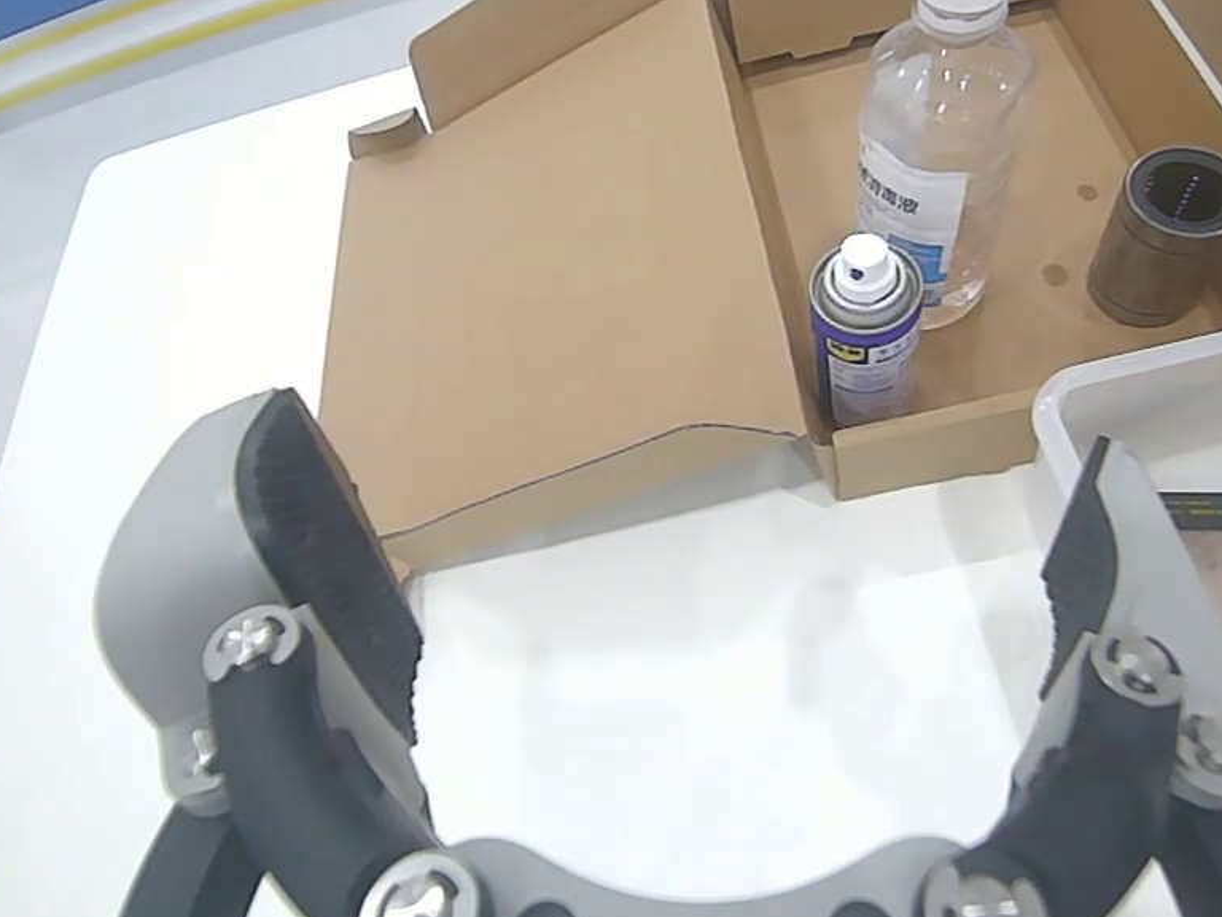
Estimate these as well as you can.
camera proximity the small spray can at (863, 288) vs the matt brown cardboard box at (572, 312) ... the small spray can
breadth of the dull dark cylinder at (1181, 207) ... 4.6 centimeters
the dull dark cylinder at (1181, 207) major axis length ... 8.2 centimeters
